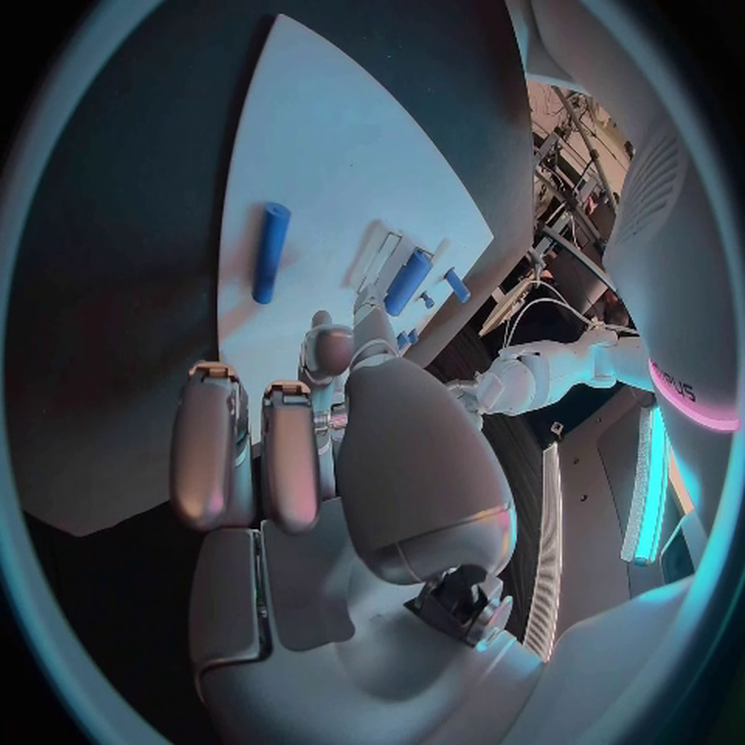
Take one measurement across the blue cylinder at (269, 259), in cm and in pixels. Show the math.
Real size ≈ 4.9 cm
Opposite edges: (263, 303), (278, 203)
Apparent size = √((278 − 263)² + (303 − 203)²) = 101 px
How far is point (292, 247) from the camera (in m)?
0.122
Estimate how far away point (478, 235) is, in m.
0.263
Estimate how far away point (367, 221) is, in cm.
14.1
